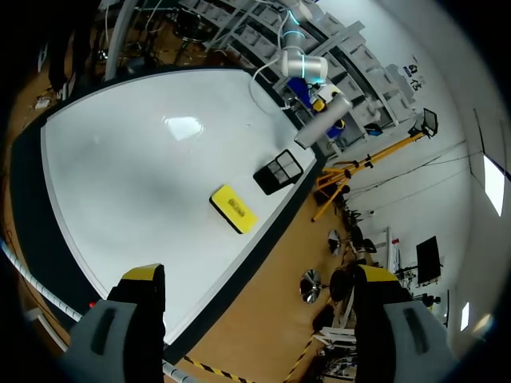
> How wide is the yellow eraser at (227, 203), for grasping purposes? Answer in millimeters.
Roughly 54 millimeters.
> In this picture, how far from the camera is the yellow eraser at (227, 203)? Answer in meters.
0.353 meters from the camera.
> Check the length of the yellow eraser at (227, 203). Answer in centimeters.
11.1 centimeters.
